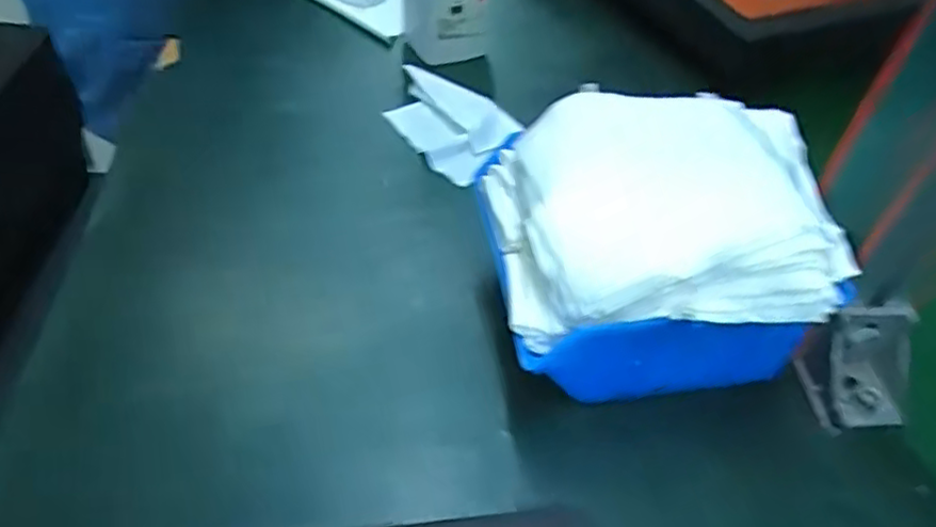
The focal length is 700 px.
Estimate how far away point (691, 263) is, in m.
0.257
